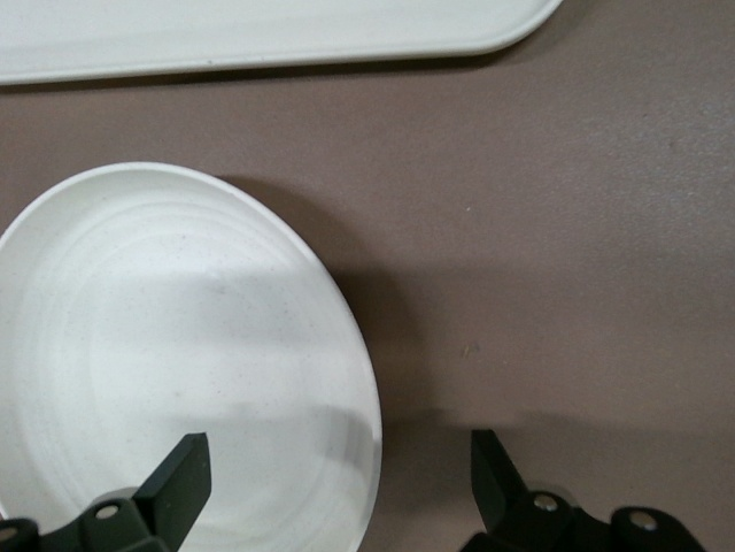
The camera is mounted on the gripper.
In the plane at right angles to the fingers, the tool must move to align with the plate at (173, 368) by 8 centimeters to the left and 1 centimeter up.
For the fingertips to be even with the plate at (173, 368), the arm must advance 4 centimeters.
